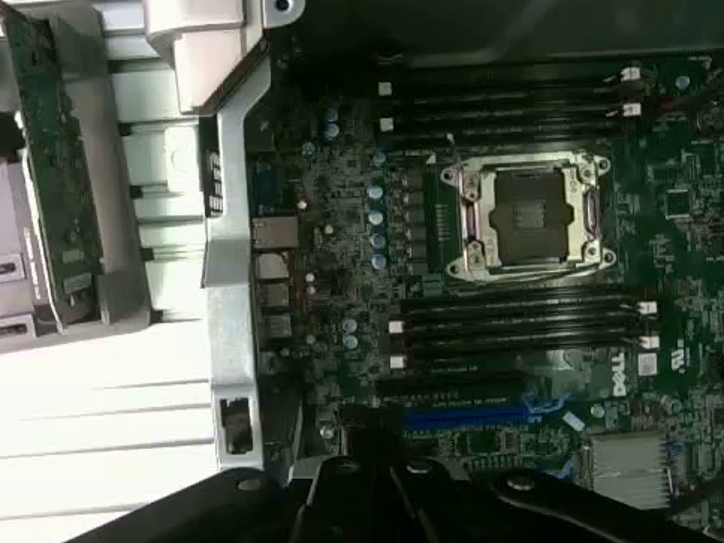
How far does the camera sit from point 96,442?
1.216 feet

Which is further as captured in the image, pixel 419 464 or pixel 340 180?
pixel 340 180

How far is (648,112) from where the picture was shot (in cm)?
34.8

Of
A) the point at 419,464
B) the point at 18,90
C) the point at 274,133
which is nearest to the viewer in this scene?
the point at 419,464

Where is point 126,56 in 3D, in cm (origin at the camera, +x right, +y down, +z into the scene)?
(-14.8, -13.6, 35.9)

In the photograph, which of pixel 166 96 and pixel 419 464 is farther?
pixel 166 96

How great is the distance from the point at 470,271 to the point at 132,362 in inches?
8.57

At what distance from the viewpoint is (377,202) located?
0.35 m

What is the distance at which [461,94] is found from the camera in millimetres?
348

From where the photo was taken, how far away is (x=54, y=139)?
30.2 centimetres

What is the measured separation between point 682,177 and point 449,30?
182mm

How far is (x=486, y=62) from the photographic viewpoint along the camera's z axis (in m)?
0.35

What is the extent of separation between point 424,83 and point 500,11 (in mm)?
91

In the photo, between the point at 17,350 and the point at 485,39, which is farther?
the point at 17,350

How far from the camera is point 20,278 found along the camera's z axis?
1.103 ft

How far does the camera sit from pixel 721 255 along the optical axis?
1.194 ft

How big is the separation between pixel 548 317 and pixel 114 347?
26.9 cm

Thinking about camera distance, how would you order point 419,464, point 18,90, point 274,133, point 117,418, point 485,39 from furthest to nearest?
1. point 117,418
2. point 274,133
3. point 485,39
4. point 18,90
5. point 419,464

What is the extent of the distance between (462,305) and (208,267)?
0.19m

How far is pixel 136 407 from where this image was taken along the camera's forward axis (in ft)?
1.21

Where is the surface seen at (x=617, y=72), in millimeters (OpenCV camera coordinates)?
(152, -118, 349)

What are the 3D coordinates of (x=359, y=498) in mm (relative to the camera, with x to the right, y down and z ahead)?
(0, 37, 96)

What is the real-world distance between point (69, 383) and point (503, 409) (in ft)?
0.89
